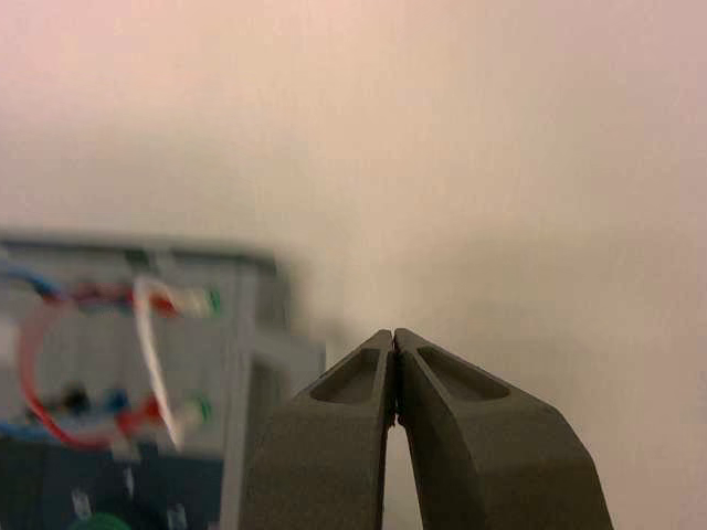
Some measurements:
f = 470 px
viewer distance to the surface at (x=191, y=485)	25 cm
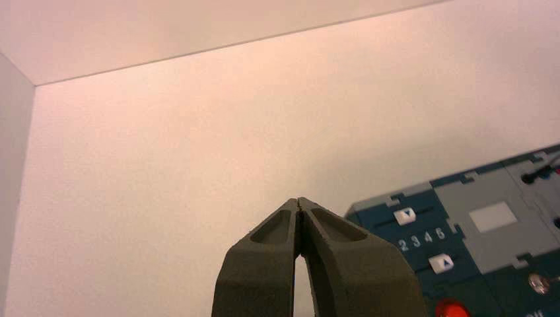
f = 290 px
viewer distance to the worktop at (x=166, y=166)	45 cm
